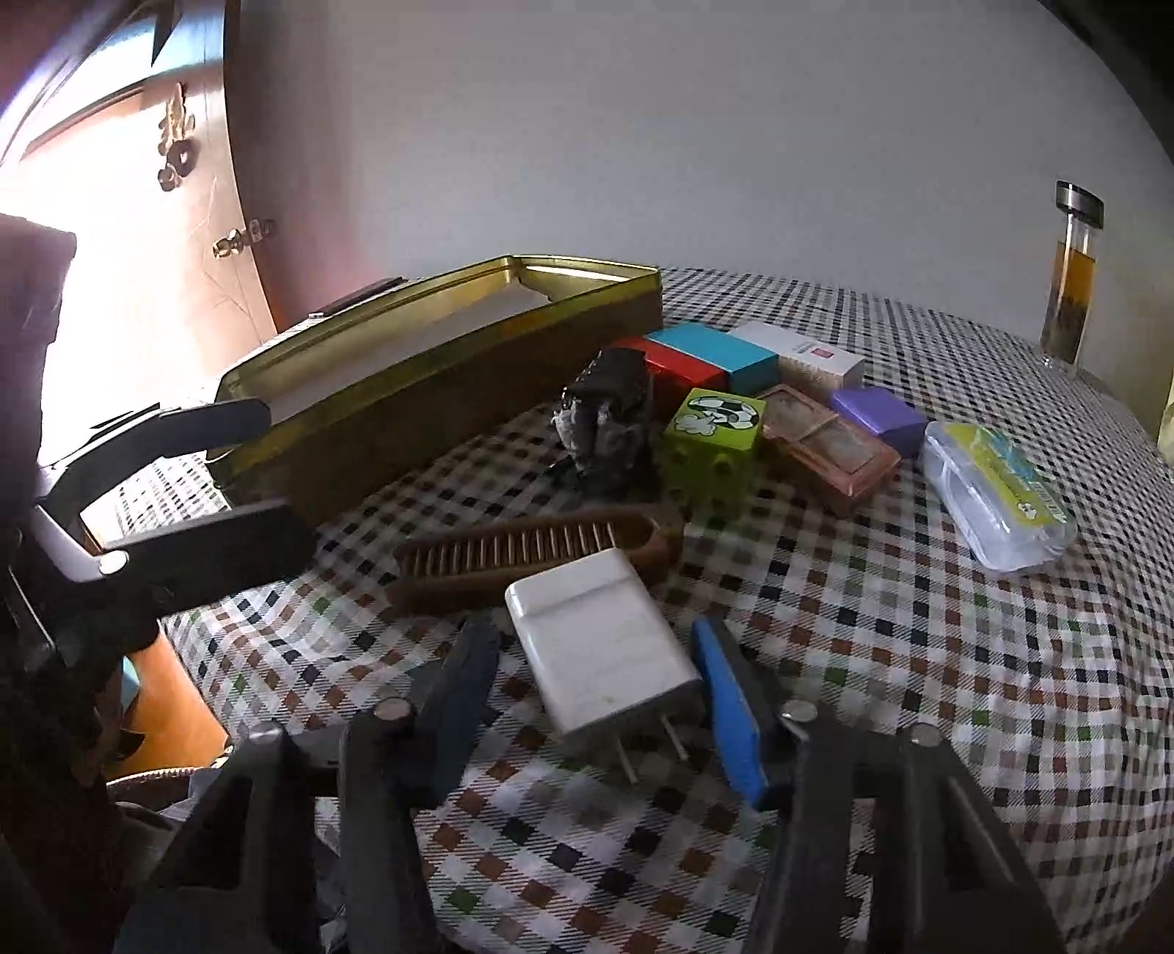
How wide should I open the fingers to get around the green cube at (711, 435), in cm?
Maybe 3.1 cm.
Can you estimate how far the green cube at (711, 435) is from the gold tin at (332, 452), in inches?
6.1 in
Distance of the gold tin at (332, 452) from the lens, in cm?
17.0 cm from the camera.
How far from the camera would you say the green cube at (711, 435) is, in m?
I'd say 0.144 m.
